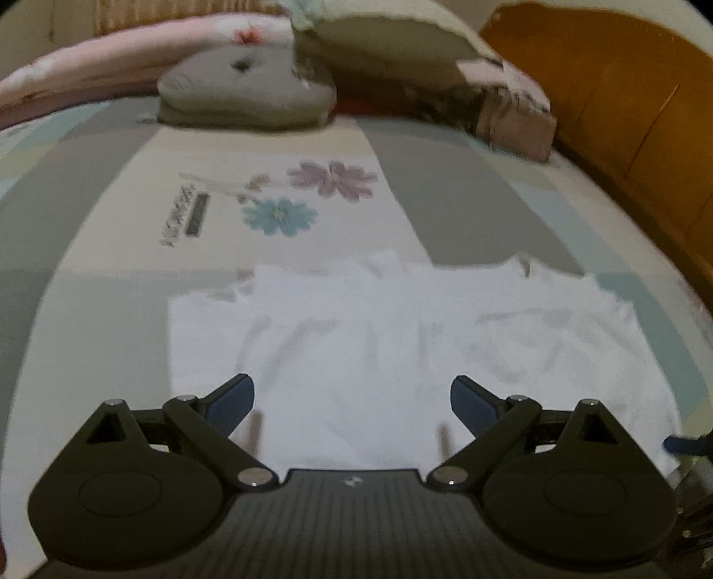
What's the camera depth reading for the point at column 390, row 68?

~61.4 centimetres.

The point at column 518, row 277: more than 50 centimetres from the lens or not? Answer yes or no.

No.

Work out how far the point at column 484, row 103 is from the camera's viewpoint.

~61.4 centimetres.

